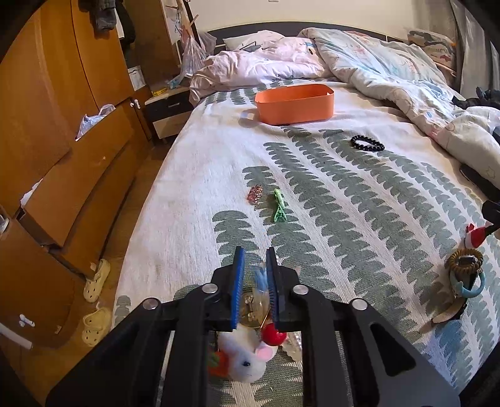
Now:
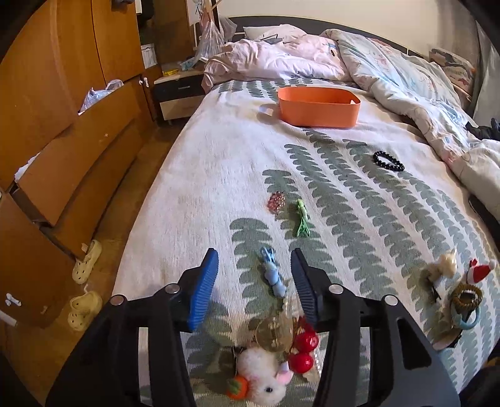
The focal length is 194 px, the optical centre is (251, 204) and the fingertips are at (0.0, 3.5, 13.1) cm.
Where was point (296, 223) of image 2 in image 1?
[274, 210]
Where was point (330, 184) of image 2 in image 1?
[307, 171]
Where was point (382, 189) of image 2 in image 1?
[360, 169]
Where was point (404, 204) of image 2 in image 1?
[384, 180]
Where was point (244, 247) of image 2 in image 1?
[225, 235]
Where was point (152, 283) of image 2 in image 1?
[148, 279]
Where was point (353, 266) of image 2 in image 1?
[333, 244]
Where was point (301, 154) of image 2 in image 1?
[279, 149]
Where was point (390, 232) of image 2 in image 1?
[371, 208]
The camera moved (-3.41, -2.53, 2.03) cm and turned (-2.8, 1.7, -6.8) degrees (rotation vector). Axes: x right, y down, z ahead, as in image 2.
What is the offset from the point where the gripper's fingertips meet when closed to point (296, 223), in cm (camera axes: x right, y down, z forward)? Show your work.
Match in image 1: (274, 210)
Lens distortion: small
Corrected for the turn = (274, 210) rotated by (2.8, -1.7, 6.8) degrees = (268, 203)
Parallax in x = 268 − 296 = -28 px
Pixels from centre = 268 − 251 = 17 px
Depth = (focal length × move right − pixels from centre × move ahead) ÷ parallax = (194 × (-3.41) − 17 × 2.03) ÷ (-28) = (-661.54 − 34.51) ÷ (-28) = -696.05 ÷ (-28) = 24.9 cm
Right of the camera = (x − centre x) × depth ÷ focal length = (296 − 251) × 24.9 ÷ 194 = 5.8 cm
Down from the camera = (y − centre y) × depth ÷ focal length = (223 − 204) × 24.9 ÷ 194 = 2.4 cm
Offset = (right, down, depth) − fingertips = (5.8, 2.4, 24.9) − (0.0, 3.5, 13.1) = (5.8, -1.1, 11.8) cm
Is that point where the fingertips would close? no
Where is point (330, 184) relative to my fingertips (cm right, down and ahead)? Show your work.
Match in image 1: (307, 171)
Lens distortion: too large to triangulate
Estimated depth ≈ 28.1 cm
Right of the camera ≈ 12.2 cm
Down from the camera ≈ -3.1 cm
Offset = (right, down, depth) − fingertips = (12.2, -3.1, 28.1) − (0.0, 3.5, 13.1) = (12.2, -6.6, 15.0) cm
Is that point where the fingertips would close? no
